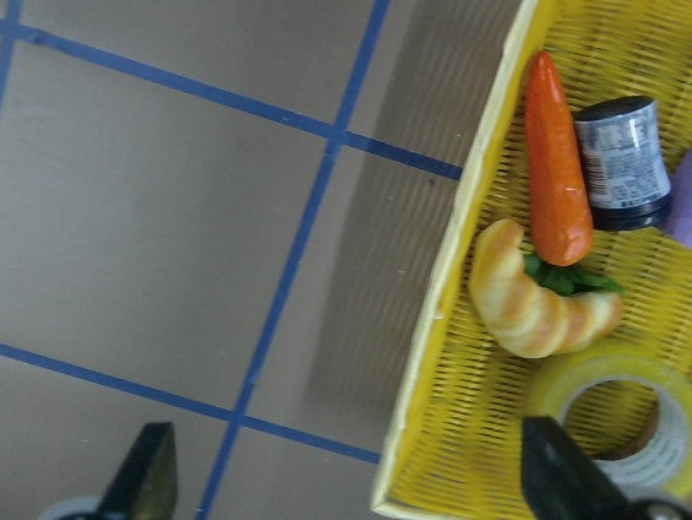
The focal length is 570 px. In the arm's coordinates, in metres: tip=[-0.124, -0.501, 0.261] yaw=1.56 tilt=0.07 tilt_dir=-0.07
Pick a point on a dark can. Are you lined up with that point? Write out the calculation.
Dark can: at (621, 166)
Going straight down, the gripper lands at: (320, 238)
Offset right in the image ≈ 0.189 m
Offset up in the image ≈ 0.054 m
Image right, in the arm's axes = (cos(yaw), sin(yaw)) = (cos(1.56), sin(1.56)) = (0.011, 1.000)
Image up, in the arm's axes = (-sin(yaw), cos(yaw)) = (-1.000, 0.011)
Move = offset right · image right + offset up · image up = 0.189 · (0.011, 1.000) + 0.054 · (-1.000, 0.011) = (-0.052, 0.190) m
Target = tip + move = (-0.124, -0.501) + (-0.052, 0.190) = (-0.176, -0.311) m
Distance to move = √((-0.052)² + 0.190²) = 0.197 m
Lined up (within 0.02 m)? 0.197 ≥ 0.02, so no
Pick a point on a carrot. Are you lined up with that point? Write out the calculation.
Carrot: at (556, 171)
Going straight down, the gripper lands at: (320, 238)
Offset right in the image ≈ 0.153 m
Offset up in the image ≈ 0.051 m
Image right, in the arm's axes = (cos(yaw), sin(yaw)) = (cos(1.56), sin(1.56)) = (0.011, 1.000)
Image up, in the arm's axes = (-sin(yaw), cos(yaw)) = (-1.000, 0.011)
Move = offset right · image right + offset up · image up = 0.153 · (0.011, 1.000) + 0.051 · (-1.000, 0.011) = (-0.049, 0.154) m
Target = tip + move = (-0.124, -0.501) + (-0.049, 0.154) = (-0.173, -0.347) m
Distance to move = √((-0.049)² + 0.154²) = 0.162 m
Lined up (within 0.02 m)? 0.162 ≥ 0.02, so no
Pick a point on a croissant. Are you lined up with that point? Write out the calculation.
Croissant: at (521, 301)
Going straight down, the gripper lands at: (320, 238)
Offset right in the image ≈ 0.133 m
Offset up in the image ≈ -0.037 m
Image right, in the arm's axes = (cos(yaw), sin(yaw)) = (cos(1.56), sin(1.56)) = (0.011, 1.000)
Image up, in the arm's axes = (-sin(yaw), cos(yaw)) = (-1.000, 0.011)
Move = offset right · image right + offset up · image up = 0.133 · (0.011, 1.000) + (-0.037) · (-1.000, 0.011) = (0.038, 0.133) m
Target = tip + move = (-0.124, -0.501) + (0.038, 0.133) = (-0.086, -0.368) m
Distance to move = √(0.038² + 0.133²) = 0.138 m
Lined up (within 0.02 m)? 0.138 ≥ 0.02, so no
